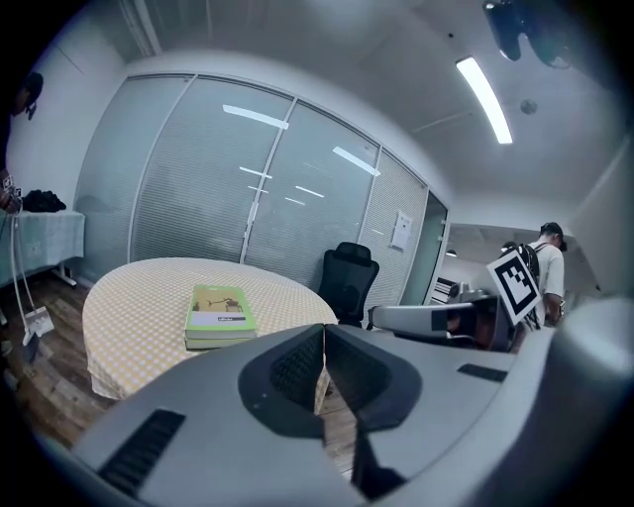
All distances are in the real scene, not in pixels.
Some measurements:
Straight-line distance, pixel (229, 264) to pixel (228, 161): 3ft.
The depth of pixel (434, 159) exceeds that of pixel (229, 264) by 3ft.
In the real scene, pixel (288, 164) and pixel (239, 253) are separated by 3ft, point to point.
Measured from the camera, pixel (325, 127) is 4ft away.
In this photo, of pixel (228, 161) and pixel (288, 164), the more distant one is pixel (288, 164).
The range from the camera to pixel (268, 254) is 4ft.
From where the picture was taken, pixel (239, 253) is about 4ft away.
